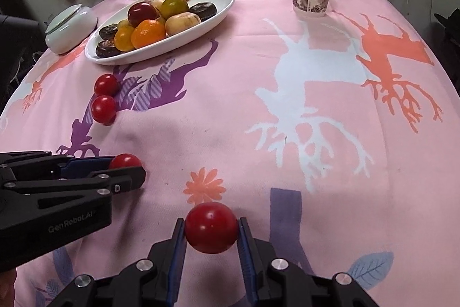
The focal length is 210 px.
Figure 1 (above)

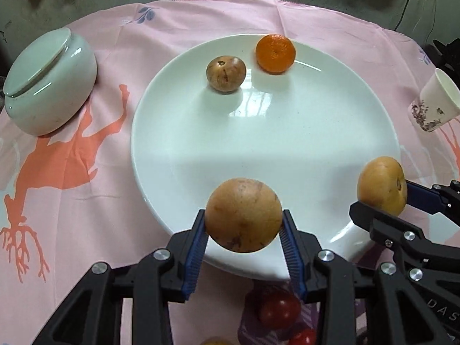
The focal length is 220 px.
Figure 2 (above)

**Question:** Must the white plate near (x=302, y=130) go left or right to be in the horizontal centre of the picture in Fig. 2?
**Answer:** left

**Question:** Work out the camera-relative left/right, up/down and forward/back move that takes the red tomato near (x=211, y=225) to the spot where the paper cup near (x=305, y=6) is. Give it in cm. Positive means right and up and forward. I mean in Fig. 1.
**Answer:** (+13.4, +26.3, +11.4)

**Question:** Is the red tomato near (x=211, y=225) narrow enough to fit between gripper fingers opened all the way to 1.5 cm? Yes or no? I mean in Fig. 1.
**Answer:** no

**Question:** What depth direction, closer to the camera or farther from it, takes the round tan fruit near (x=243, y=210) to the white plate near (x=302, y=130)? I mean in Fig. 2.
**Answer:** farther

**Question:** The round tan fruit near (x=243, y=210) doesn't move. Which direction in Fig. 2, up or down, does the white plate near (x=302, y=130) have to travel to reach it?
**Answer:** down

